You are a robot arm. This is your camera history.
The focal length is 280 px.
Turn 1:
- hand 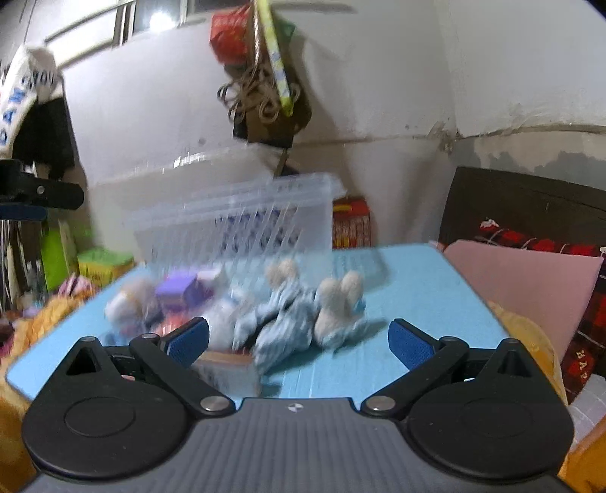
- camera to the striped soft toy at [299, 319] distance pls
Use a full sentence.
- Seen from the camera, the striped soft toy at [299, 319] lies at a depth of 22.8cm.
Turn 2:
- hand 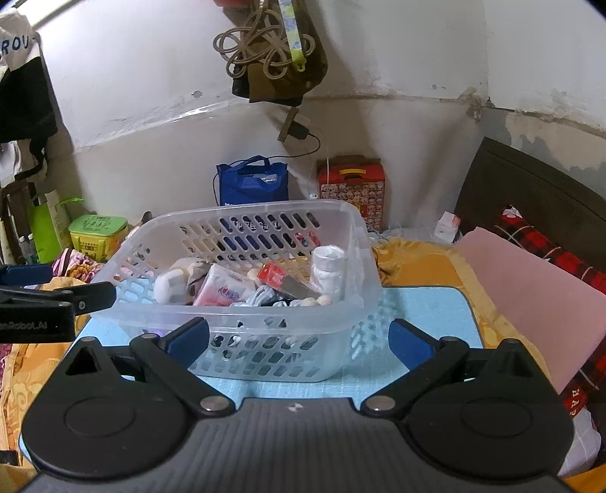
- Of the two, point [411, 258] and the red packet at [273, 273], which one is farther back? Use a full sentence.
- Between point [411, 258] and the red packet at [273, 273], the object deeper in the scene is point [411, 258].
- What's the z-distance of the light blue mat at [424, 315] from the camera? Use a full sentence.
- The camera depth at the light blue mat at [424, 315] is 33.6cm.
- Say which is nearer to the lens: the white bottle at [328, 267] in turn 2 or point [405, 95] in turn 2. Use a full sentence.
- Between point [405, 95] in turn 2 and the white bottle at [328, 267] in turn 2, the nearer to the camera turns out to be the white bottle at [328, 267] in turn 2.
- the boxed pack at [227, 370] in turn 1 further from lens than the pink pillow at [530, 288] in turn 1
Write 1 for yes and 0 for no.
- 0
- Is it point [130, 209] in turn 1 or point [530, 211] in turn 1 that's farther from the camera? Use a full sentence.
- Between point [130, 209] in turn 1 and point [530, 211] in turn 1, the greater distance from the camera belongs to point [130, 209] in turn 1.
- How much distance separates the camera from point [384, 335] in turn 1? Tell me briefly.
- The camera depth at point [384, 335] in turn 1 is 24.9cm.
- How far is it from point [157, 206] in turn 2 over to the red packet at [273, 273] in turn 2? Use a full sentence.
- The direct distance between point [157, 206] in turn 2 and the red packet at [273, 273] in turn 2 works out to 98.8cm.
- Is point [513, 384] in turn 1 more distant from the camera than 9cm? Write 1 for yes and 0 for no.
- 0
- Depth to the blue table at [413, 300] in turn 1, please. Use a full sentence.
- The blue table at [413, 300] in turn 1 appears at a camera distance of 29.5cm.
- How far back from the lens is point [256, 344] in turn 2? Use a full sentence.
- In camera coordinates, point [256, 344] in turn 2 has a depth of 23.8cm.
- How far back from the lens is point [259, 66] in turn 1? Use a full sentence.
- The camera sees point [259, 66] in turn 1 at a depth of 81.8cm.
